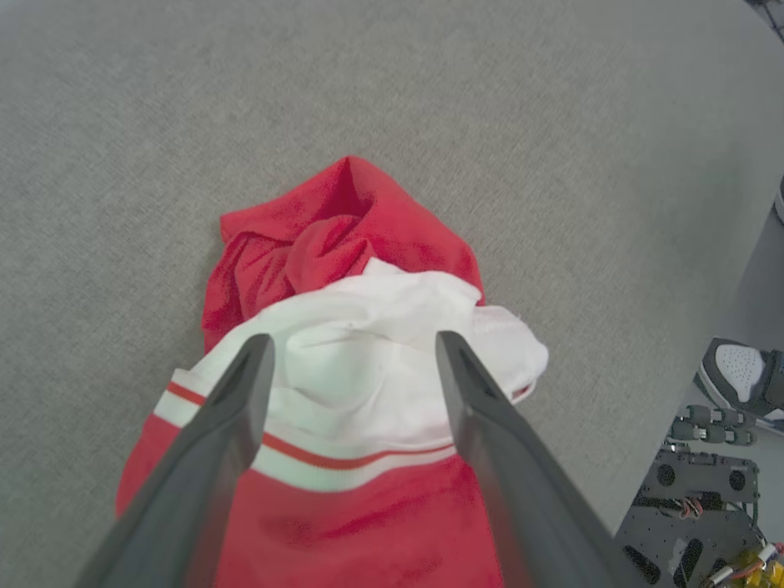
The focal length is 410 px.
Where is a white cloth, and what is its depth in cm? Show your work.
Pixel: (354, 401)
Opposite edges: (313, 292), (414, 453)
Size in the image = √((414 − 313)² + (453 − 292)²) = 190 px
Physical size ≈ 6.0 cm
Distance from the camera = focal length × physical size ÷ size in the image = 410 × 6.0 ÷ 190 = 12.9 cm
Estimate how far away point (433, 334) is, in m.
0.138
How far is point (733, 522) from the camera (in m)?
0.453
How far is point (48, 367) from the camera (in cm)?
18.5
